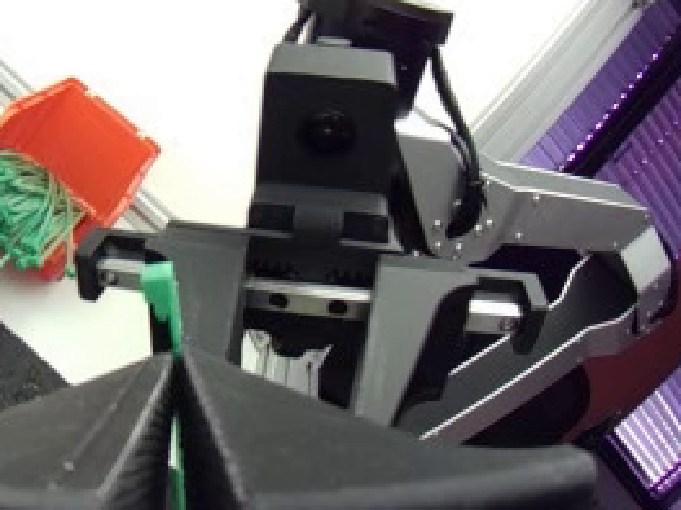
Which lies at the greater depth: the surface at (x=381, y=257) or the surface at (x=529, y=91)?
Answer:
surface at (x=529, y=91)
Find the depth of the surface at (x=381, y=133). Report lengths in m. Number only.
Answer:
0.188
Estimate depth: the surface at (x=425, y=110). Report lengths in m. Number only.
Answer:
0.766
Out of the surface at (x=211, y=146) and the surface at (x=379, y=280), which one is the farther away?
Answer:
surface at (x=211, y=146)
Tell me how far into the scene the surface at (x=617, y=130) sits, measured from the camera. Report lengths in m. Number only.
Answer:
2.433
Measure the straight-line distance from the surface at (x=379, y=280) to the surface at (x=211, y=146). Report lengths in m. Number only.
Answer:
0.646
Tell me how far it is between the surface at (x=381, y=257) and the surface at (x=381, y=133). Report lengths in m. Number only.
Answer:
0.040
